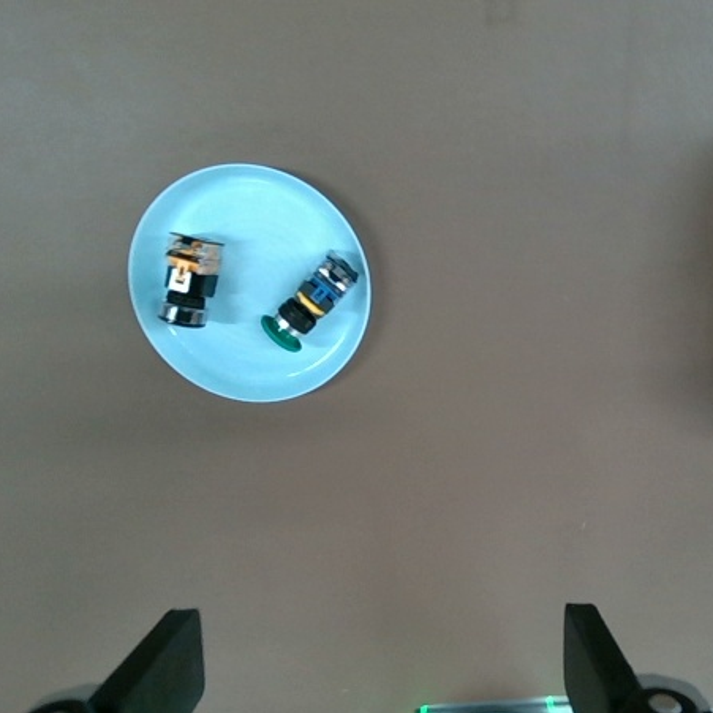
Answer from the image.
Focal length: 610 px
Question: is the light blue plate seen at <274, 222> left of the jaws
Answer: yes

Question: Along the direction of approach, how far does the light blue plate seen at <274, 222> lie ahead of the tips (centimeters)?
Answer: around 31.9 centimeters

